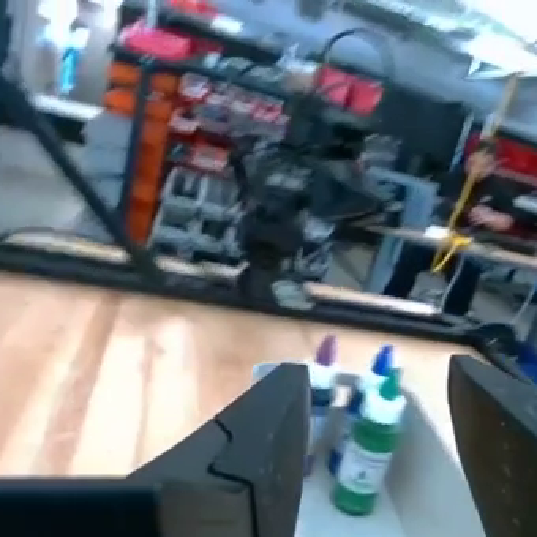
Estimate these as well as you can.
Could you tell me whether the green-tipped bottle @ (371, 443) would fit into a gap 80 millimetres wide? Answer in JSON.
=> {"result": true}
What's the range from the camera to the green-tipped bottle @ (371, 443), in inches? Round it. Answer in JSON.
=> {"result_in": 15}
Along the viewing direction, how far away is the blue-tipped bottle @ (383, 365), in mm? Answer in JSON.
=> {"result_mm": 398}
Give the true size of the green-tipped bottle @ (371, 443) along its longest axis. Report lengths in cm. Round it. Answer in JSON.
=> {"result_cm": 11}
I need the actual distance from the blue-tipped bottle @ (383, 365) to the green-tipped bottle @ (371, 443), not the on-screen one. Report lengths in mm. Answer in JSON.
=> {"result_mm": 60}
